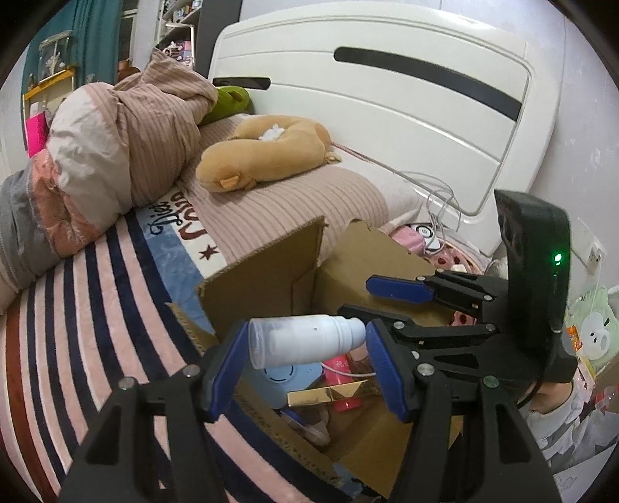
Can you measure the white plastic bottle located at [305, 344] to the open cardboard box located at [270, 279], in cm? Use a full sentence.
As the crow flies, the white plastic bottle located at [305, 344] to the open cardboard box located at [270, 279] is 10.9 cm.

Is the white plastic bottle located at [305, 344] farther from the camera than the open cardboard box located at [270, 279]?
no

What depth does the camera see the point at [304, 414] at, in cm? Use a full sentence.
The estimated depth of the point at [304, 414] from the camera is 22.9 cm.

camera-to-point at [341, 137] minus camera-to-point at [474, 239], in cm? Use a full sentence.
Relative to the point at [474, 239], the point at [341, 137] is further back by 15.3 cm.

